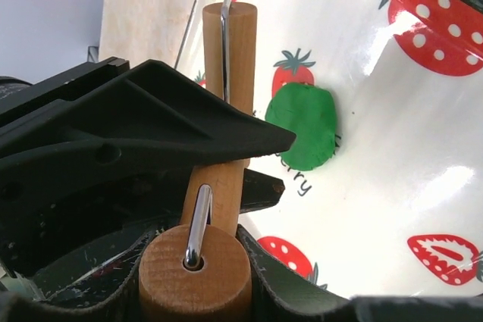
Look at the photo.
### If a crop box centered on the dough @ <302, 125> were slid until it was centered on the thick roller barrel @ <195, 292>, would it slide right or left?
left

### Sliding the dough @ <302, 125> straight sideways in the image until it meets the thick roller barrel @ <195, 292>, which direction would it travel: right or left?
left

